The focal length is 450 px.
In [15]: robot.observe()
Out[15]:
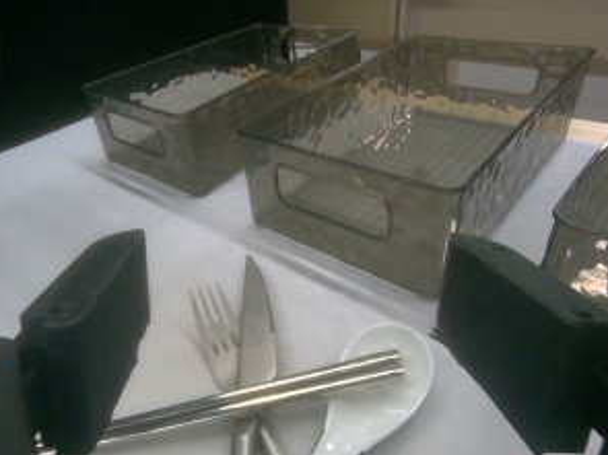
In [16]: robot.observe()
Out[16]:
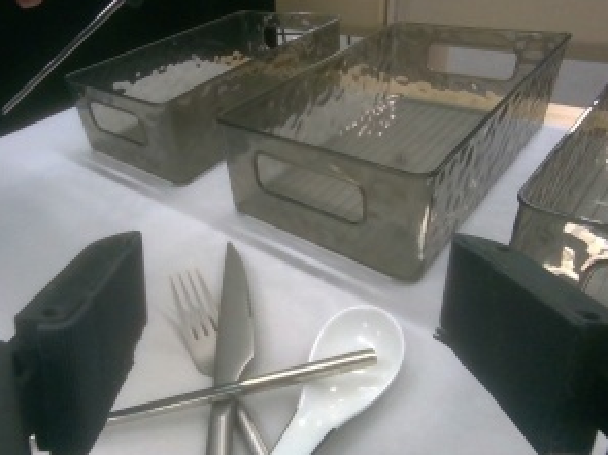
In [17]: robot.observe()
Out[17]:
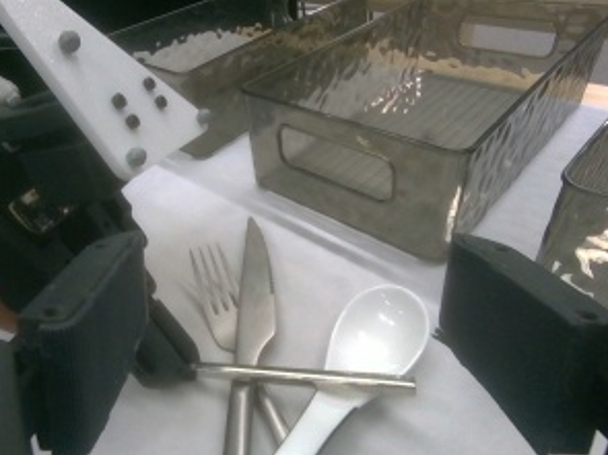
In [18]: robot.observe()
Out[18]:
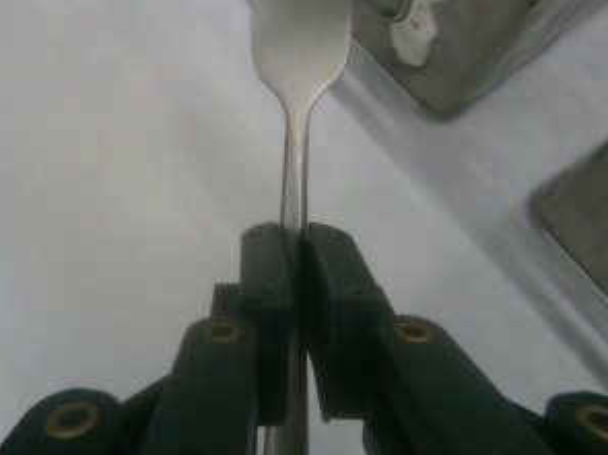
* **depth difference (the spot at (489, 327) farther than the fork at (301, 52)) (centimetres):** 8
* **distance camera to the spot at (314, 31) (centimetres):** 9
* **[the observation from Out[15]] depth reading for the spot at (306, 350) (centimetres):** 24
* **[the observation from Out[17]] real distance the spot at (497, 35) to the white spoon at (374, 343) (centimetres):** 33
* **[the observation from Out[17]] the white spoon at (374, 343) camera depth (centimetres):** 23
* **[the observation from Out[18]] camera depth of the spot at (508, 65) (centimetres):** 17
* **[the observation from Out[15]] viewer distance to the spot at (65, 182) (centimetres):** 42
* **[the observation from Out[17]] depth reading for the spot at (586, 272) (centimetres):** 21
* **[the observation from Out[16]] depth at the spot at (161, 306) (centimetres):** 27
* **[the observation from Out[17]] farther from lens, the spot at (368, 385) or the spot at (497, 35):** spot at (497, 35)
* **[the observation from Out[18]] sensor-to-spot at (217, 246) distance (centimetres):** 18
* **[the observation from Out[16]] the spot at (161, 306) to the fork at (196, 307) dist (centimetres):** 2
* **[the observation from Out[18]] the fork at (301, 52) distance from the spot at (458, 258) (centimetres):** 12
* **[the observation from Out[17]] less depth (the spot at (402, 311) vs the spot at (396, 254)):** spot at (402, 311)
